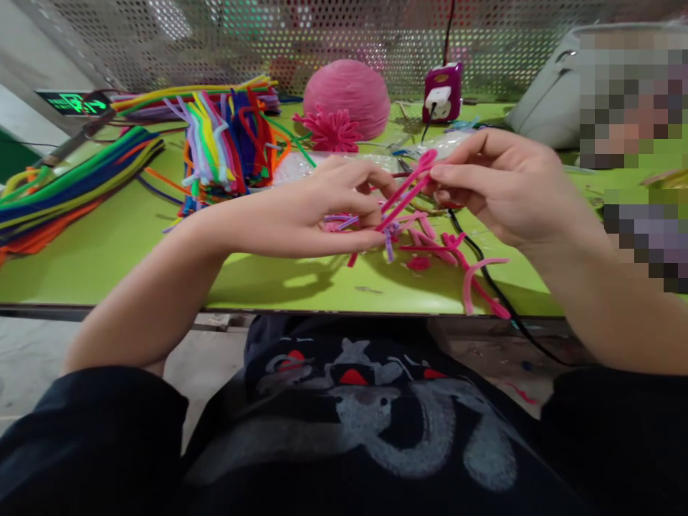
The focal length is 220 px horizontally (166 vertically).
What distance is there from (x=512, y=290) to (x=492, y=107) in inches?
21.59

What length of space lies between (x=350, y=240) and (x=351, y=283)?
0.11 meters

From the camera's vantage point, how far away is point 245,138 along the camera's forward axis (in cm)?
33.9

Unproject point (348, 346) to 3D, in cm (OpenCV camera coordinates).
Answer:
(0.6, 15.6, 29.7)

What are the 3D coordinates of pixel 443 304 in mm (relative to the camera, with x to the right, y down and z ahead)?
(103, 63, 234)

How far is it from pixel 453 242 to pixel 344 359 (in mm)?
232

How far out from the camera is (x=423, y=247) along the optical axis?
276 mm

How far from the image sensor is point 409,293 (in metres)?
0.24

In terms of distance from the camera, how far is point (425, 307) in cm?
23.1

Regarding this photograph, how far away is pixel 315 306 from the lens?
234 millimetres

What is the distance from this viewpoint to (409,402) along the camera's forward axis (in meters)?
0.18

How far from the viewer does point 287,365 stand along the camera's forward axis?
0.26 m

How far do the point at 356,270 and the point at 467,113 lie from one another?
0.53 m

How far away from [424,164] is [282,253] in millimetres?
152

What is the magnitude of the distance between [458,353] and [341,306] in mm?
986

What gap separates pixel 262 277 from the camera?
0.832 feet

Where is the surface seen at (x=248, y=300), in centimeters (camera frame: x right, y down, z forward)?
(-10.4, 6.1, 24.1)

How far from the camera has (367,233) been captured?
15.6cm
